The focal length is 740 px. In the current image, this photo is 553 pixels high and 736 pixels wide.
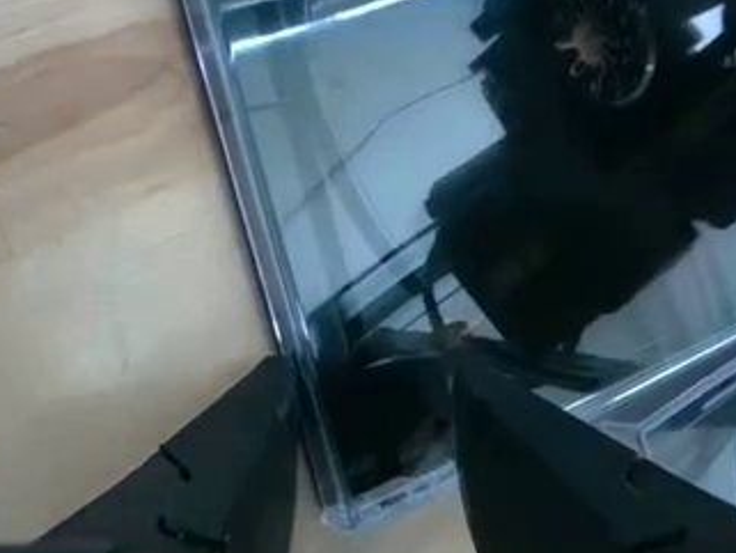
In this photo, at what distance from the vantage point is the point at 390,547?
0.384 ft

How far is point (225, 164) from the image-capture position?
0.11 m

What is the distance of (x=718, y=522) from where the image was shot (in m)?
0.07

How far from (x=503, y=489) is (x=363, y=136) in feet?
0.18

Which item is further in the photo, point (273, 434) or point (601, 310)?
point (601, 310)

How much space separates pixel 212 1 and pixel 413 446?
73mm

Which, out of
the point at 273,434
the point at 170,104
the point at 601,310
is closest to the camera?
the point at 273,434

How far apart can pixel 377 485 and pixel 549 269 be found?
0.155 feet

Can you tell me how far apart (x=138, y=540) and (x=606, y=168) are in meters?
0.11

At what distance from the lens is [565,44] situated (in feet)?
0.44

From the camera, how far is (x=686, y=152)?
149 millimetres

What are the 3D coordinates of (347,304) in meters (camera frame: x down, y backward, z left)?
(0.004, -0.111, 0.003)

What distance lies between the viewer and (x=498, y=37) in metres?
0.13

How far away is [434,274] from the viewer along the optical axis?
0.390ft

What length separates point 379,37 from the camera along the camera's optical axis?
0.12 meters

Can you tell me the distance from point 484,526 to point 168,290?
0.05 metres

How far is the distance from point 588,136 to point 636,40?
2.3cm

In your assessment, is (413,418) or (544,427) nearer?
(544,427)

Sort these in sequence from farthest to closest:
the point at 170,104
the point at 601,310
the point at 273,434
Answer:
the point at 601,310
the point at 170,104
the point at 273,434

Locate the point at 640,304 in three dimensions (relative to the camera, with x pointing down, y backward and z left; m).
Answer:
(0.005, -0.141, -0.050)

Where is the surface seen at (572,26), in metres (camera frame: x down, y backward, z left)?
(-0.045, -0.135, -0.036)

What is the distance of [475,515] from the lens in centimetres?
9.7
